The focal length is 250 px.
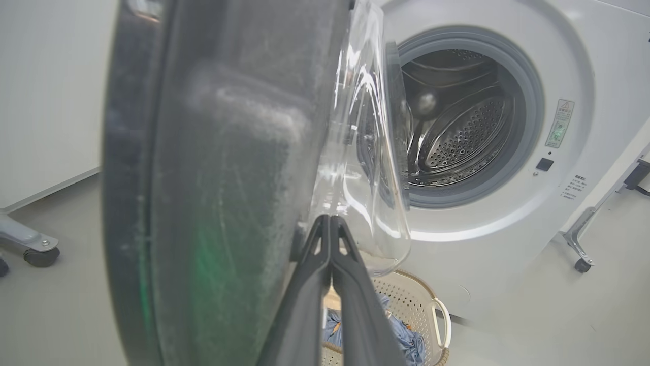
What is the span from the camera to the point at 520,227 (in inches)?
17.42

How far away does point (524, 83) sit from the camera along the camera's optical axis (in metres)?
0.368

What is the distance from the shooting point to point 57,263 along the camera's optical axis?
521 millimetres

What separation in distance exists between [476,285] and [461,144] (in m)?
0.324

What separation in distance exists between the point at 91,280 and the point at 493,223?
0.834 m

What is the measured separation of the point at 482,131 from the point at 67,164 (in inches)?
38.97

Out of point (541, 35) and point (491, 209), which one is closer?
point (541, 35)

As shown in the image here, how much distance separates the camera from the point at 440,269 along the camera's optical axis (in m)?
0.533

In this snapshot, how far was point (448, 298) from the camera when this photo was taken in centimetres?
57.4

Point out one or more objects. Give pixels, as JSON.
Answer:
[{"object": "door", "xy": [228, 178]}]

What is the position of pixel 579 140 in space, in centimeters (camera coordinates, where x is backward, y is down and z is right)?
(-37.5, -5.2, 40.1)

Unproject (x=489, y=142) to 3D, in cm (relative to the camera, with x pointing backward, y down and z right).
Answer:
(-42.8, -5.4, 28.7)

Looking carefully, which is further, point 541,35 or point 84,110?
point 84,110

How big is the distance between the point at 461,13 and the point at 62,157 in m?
0.947

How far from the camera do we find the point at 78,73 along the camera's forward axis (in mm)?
599

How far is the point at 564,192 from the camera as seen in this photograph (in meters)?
0.400

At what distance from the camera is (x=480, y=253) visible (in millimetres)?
487

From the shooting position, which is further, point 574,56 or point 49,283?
point 49,283
